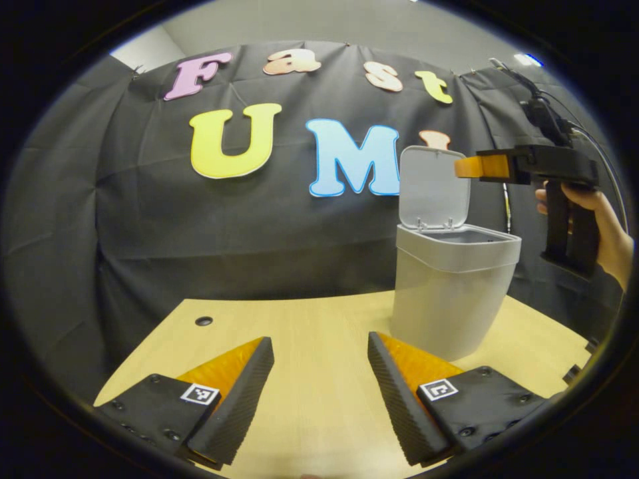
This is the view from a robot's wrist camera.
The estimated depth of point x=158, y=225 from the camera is 61.3 cm.
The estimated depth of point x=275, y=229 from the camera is 68.8 cm.
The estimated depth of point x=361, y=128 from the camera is 71.2 cm.
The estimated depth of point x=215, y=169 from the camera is 63.0 cm.
